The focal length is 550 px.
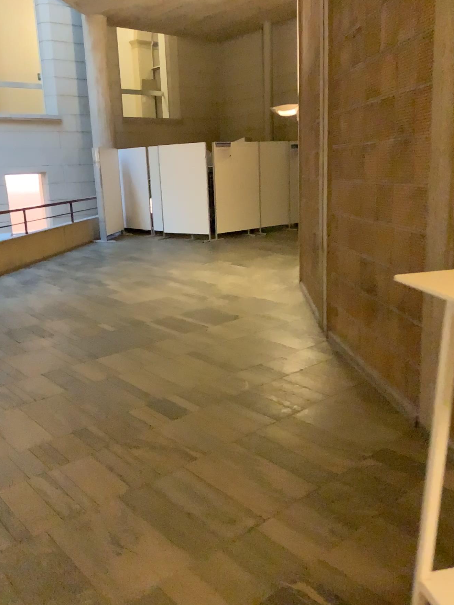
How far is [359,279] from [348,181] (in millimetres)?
735

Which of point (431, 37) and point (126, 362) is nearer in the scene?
point (431, 37)

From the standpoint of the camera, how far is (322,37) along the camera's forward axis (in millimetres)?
4456

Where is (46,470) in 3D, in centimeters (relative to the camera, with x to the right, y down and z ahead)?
(-91, 85, 280)

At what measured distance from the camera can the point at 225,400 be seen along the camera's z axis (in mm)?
3530

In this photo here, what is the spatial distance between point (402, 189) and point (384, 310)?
2.58 feet

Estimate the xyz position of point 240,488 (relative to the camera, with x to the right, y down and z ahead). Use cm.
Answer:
(6, 86, 258)

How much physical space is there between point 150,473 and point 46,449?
2.14ft

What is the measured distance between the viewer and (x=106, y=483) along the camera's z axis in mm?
2664

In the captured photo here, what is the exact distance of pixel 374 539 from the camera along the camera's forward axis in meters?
2.19

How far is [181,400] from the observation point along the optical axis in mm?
3552

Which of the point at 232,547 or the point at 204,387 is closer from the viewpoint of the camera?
the point at 232,547

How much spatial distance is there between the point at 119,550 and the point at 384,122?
270 centimetres

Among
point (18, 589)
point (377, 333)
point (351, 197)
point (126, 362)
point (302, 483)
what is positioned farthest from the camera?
point (126, 362)

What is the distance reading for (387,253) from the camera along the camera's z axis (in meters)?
3.43

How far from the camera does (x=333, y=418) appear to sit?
127 inches

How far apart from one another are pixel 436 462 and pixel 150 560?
119 centimetres

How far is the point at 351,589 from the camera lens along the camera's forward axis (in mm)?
1961

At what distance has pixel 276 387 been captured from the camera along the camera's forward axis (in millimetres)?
3708

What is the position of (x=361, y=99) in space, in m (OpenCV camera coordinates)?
(0.89, -1.35, 3.62)

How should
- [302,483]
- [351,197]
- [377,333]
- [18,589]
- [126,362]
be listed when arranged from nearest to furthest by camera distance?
[18,589] → [302,483] → [377,333] → [351,197] → [126,362]

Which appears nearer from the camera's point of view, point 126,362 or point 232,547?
point 232,547

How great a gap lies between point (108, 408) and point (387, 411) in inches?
67.2
